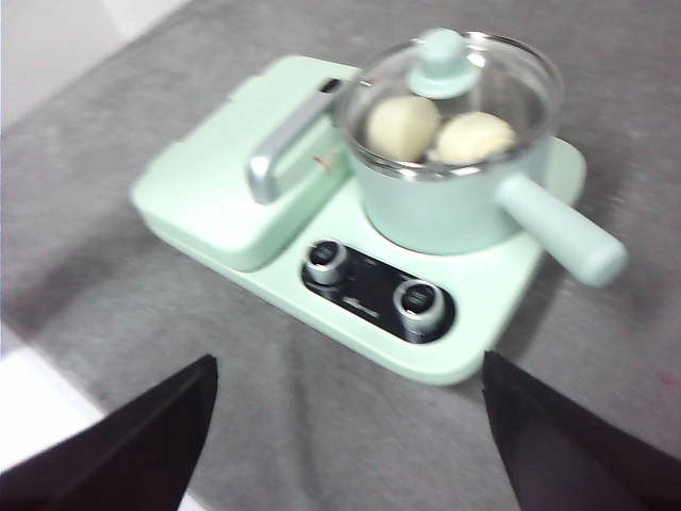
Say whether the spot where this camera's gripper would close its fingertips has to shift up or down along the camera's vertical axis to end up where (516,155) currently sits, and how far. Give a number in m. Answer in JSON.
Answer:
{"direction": "up", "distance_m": 0.093}

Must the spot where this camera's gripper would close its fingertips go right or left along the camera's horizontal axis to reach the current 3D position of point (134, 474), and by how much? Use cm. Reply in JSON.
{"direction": "left", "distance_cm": 3.9}

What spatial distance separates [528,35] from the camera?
0.64 meters

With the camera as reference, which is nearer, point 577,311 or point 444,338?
point 444,338

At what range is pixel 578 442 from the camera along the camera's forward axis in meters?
0.08

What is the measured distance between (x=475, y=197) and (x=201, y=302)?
10.98 inches

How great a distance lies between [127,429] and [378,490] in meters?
0.28

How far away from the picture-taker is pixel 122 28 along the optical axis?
2.878 feet

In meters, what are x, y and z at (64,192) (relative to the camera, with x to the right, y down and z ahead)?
(-0.365, -0.080, 0.619)

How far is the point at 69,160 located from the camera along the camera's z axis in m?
0.67

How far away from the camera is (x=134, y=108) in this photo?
723mm

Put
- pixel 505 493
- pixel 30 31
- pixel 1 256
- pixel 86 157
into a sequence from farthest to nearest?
pixel 30 31, pixel 86 157, pixel 1 256, pixel 505 493

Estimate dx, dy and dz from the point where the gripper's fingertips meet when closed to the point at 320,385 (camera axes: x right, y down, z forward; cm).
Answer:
(-2.4, 7.6, 26.2)

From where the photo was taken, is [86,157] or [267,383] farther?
[86,157]

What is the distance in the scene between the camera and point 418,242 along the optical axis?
371 millimetres

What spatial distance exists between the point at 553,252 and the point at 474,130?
11.5cm

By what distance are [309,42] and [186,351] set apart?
0.53 metres

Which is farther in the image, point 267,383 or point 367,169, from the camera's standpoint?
point 267,383

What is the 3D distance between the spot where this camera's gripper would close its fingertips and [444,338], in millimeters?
219

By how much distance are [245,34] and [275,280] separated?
579mm

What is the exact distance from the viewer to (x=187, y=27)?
0.86 m

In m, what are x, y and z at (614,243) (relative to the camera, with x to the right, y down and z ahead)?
(0.150, -0.006, 0.273)

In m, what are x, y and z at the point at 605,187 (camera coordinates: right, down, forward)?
(0.243, -0.063, 0.457)

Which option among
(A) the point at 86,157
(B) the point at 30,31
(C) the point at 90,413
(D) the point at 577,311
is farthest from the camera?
(B) the point at 30,31

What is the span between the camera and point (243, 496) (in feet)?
1.13

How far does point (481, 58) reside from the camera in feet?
1.24

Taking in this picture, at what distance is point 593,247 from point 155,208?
1.161 feet
